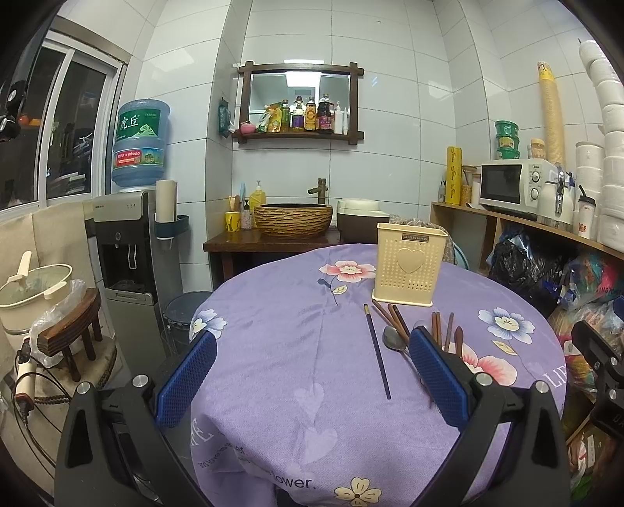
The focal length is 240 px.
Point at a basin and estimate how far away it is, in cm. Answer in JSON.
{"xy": [284, 220], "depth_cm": 100.4}
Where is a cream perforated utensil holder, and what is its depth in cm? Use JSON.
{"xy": [410, 252], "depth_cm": 43.4}
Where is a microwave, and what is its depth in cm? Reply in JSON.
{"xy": [510, 183], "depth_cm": 78.3}
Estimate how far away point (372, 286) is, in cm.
55.4
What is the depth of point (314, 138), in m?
1.282
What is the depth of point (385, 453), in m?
0.165
